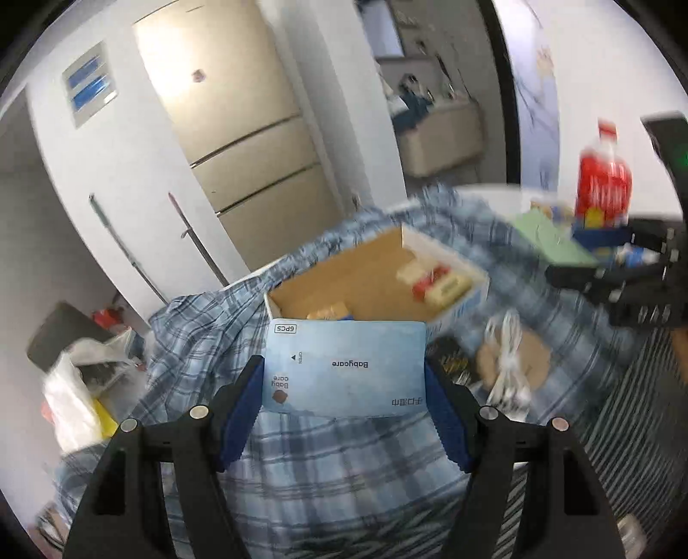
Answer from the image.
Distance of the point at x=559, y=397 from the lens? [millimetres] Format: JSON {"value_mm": 183}
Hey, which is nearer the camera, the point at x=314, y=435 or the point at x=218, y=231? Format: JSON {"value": "point at x=314, y=435"}
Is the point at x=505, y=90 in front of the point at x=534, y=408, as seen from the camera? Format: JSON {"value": false}
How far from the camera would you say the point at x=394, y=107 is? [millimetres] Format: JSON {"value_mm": 1199}
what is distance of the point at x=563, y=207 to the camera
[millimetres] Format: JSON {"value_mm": 366}
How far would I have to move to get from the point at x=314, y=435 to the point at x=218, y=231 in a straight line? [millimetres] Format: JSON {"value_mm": 1572}
